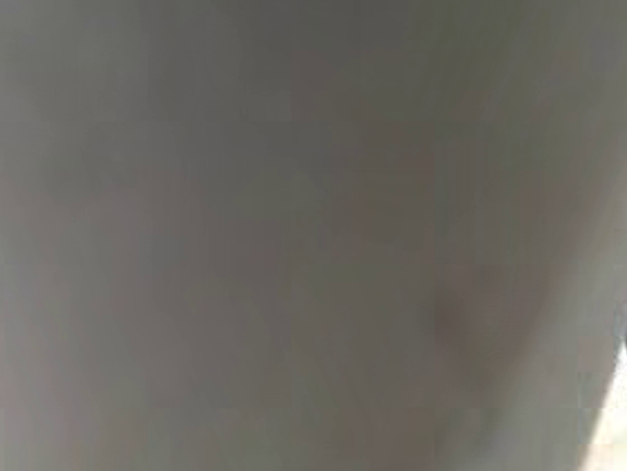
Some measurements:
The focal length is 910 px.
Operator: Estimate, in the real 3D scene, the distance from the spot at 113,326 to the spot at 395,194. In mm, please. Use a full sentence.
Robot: distance from the spot at 113,326 to the spot at 395,194 is roughly 19 millimeters
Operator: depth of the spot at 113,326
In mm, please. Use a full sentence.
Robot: The image puts the spot at 113,326 at a depth of 55 millimeters.
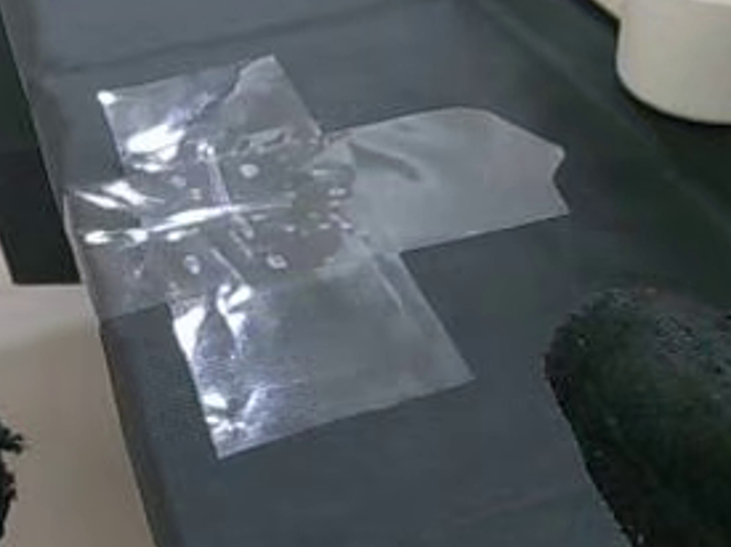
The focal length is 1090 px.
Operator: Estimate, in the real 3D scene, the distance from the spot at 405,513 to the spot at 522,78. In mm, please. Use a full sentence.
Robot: distance from the spot at 405,513 to the spot at 522,78 is roughly 160 millimeters
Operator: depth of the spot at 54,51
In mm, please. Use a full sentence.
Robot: The image puts the spot at 54,51 at a depth of 340 millimeters.
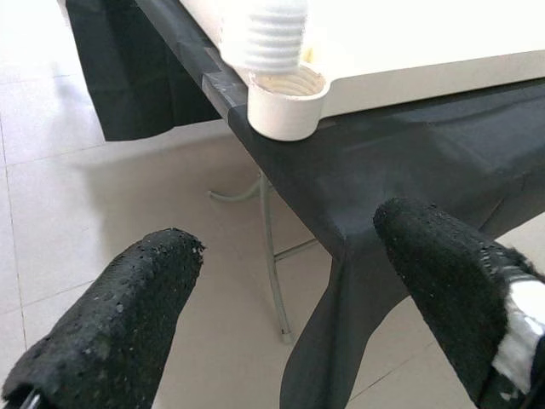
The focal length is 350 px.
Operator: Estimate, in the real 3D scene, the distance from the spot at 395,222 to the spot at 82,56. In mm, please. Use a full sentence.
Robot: distance from the spot at 395,222 to the spot at 82,56 is roughly 933 millimeters
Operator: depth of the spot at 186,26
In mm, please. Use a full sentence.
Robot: The image puts the spot at 186,26 at a depth of 355 millimeters.
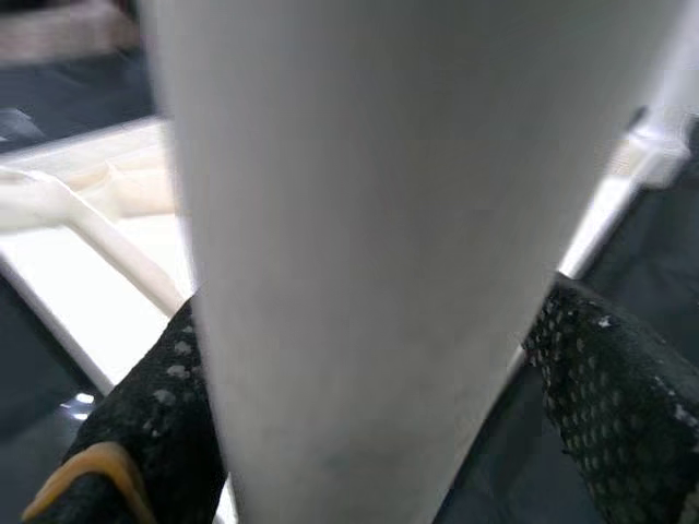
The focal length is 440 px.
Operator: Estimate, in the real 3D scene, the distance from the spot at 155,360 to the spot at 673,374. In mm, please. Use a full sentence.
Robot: distance from the spot at 155,360 to the spot at 673,374 is roughly 72 millimeters
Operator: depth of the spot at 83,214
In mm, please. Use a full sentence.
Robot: The image puts the spot at 83,214 at a depth of 280 millimeters.
